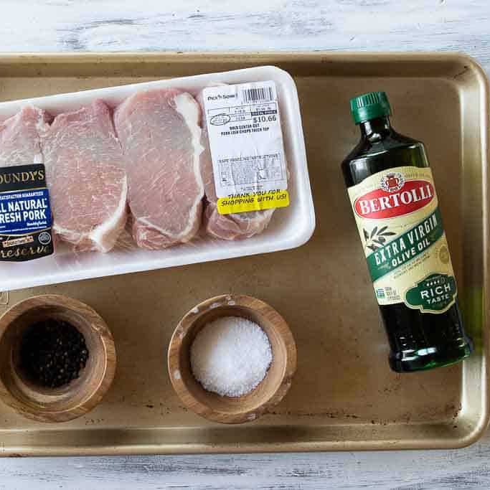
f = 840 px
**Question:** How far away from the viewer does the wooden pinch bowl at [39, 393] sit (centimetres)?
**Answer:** About 69.2 centimetres from the camera.

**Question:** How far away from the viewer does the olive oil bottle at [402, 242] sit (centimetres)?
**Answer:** About 67.1 centimetres from the camera.

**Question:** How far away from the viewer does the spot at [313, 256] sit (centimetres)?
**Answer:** About 71.5 centimetres from the camera.

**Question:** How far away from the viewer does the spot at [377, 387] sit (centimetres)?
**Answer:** About 71.5 centimetres from the camera.

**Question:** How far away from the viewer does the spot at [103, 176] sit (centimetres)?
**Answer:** About 68.3 centimetres from the camera.

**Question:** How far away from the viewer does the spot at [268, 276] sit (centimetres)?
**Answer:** About 71.5 centimetres from the camera.

